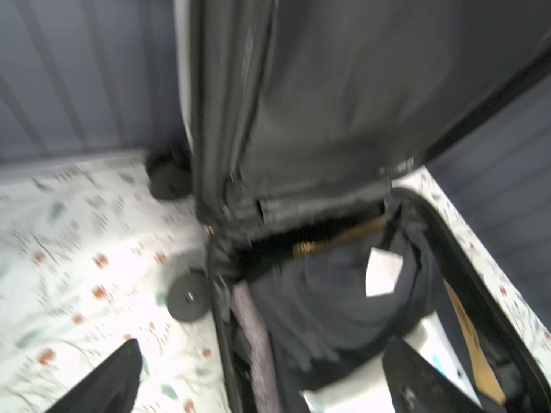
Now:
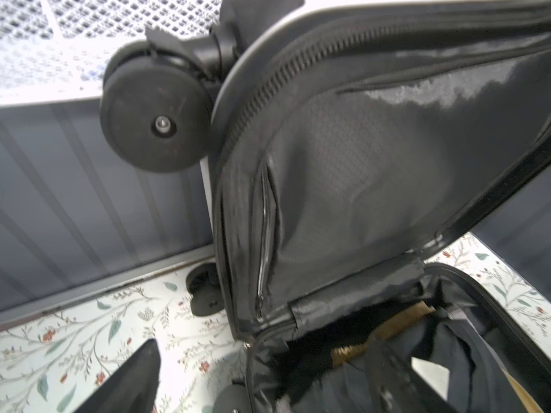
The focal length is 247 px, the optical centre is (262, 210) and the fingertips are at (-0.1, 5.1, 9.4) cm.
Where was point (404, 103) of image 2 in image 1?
out of view
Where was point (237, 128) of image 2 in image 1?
out of view
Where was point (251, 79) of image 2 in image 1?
out of view
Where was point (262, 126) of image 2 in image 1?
out of view
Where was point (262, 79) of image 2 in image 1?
out of view
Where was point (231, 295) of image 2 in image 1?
[199, 155]
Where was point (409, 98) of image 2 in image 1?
out of view
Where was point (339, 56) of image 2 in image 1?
out of view
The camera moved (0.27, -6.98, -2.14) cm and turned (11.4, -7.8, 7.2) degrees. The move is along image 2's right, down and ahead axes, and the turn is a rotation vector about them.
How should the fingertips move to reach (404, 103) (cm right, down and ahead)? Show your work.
In image 1: out of view, so can't triangulate
Depth ≈ 14.0 cm
Right of the camera ≈ 8.1 cm
Down from the camera ≈ -5.7 cm
Offset = (right, down, depth) - fingertips = (8.1, -5.7, 14.0) - (-0.1, 5.1, 9.4) = (8.2, -10.8, 4.6) cm
Between the fingers? no
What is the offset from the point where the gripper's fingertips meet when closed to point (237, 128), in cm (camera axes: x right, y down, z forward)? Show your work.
In image 1: out of view, so can't triangulate
Depth ≈ 10.0 cm
Right of the camera ≈ -1.0 cm
Down from the camera ≈ -3.1 cm
Offset = (right, down, depth) - fingertips = (-1.0, -3.1, 10.0) - (-0.1, 5.1, 9.4) = (-0.9, -8.2, 0.6) cm
Between the fingers? no
